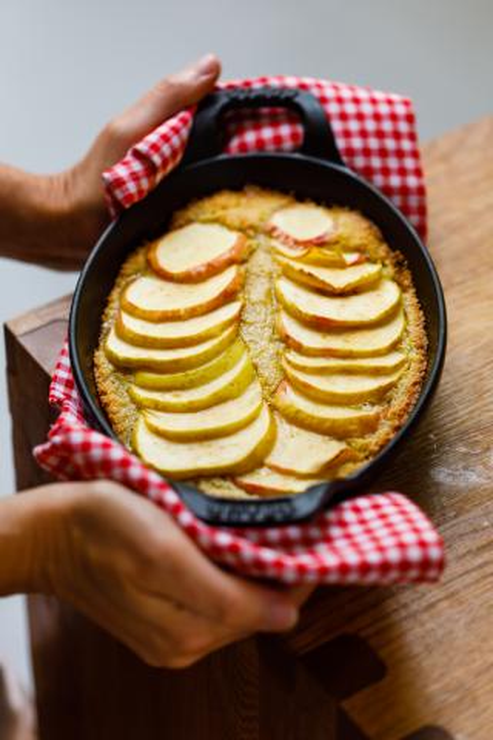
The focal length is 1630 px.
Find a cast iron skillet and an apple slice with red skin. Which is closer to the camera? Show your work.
Cast iron skillet: pixel (236, 174), depth ≈ 99.4 cm
Apple slice with red skin: pixel (207, 450), depth ≈ 84.9 cm
Compare the depths: 84.9 < 99.4
Closer: apple slice with red skin
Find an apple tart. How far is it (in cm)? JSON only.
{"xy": [261, 346], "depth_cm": 90.8}
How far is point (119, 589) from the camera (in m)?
0.782
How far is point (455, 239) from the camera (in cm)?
103.6
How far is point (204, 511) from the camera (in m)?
0.789
